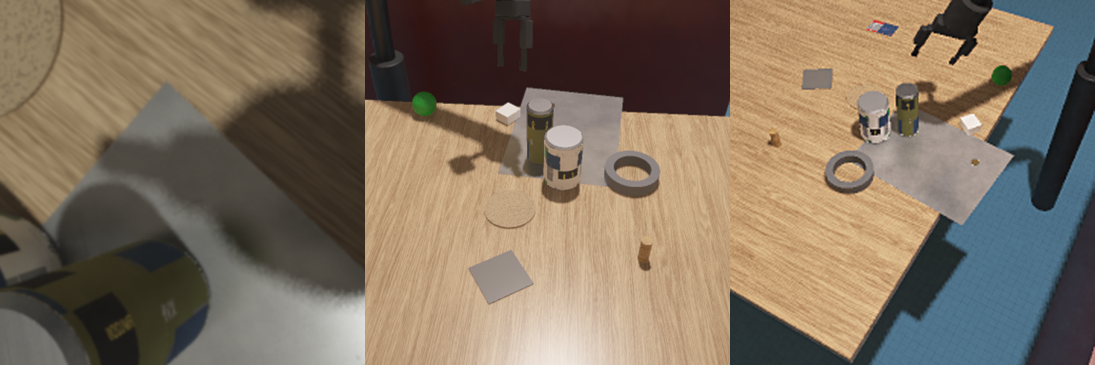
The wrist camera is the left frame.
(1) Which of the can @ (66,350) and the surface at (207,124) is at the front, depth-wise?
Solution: The can @ (66,350) sits closer.
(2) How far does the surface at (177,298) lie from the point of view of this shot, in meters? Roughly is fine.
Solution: About 0.28 meters from the camera.
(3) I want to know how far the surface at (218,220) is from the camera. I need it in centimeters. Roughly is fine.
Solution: 32 centimeters.
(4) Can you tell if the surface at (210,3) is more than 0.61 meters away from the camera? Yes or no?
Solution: no
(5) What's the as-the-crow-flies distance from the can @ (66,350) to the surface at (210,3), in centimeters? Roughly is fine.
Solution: Around 18 centimeters.
